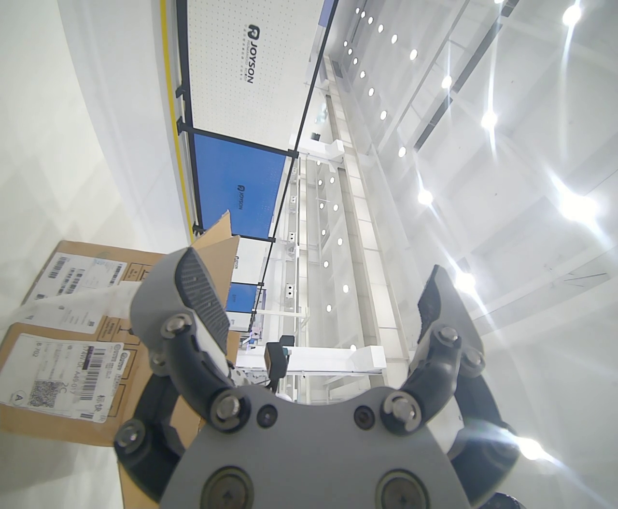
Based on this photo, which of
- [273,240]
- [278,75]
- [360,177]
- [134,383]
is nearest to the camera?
[134,383]

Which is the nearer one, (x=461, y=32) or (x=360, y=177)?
(x=461, y=32)

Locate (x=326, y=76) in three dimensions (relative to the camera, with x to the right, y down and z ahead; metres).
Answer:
(0.379, -6.647, 8.409)

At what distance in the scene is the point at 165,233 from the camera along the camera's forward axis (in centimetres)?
230.6

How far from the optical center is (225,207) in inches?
114.57

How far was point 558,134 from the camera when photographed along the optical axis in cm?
302.0

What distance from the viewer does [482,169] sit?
410.7 centimetres

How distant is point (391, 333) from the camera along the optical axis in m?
5.460

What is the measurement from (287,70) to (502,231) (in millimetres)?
4140

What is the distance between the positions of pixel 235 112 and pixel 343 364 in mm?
5488

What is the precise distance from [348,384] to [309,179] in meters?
7.069

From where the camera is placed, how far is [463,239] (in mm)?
4433

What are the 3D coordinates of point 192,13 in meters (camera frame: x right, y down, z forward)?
(-0.892, -1.728, 1.513)

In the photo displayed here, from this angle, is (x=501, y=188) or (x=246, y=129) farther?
(x=501, y=188)

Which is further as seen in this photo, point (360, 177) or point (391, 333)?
point (360, 177)

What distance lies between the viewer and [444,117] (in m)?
4.821

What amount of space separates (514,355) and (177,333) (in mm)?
5174

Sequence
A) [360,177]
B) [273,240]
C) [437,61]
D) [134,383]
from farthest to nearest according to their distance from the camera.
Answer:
[360,177], [437,61], [273,240], [134,383]

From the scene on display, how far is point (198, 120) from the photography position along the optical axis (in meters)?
2.109

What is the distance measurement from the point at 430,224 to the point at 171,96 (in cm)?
503.7

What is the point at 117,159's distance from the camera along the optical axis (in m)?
1.350

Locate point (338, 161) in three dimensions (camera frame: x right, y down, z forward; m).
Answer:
(0.742, -3.078, 7.672)

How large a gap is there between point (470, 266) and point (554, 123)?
2595 millimetres
